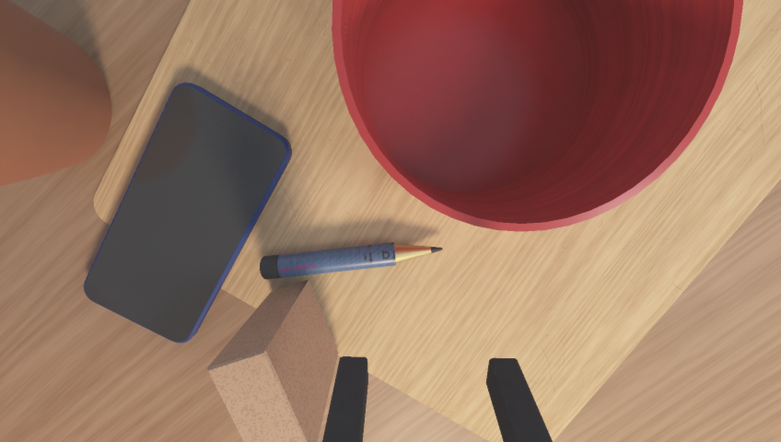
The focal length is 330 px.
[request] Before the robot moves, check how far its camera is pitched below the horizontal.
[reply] 79°
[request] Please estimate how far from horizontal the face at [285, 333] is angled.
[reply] 90°
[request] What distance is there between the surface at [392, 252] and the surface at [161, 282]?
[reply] 14.4 cm
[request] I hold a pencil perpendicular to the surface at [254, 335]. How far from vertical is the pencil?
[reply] 90°
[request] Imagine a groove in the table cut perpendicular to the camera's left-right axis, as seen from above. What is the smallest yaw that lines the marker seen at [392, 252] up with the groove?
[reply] 88°
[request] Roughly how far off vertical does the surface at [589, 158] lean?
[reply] 2°
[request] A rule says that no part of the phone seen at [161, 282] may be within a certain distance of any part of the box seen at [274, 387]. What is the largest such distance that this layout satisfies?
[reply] 2.8 cm
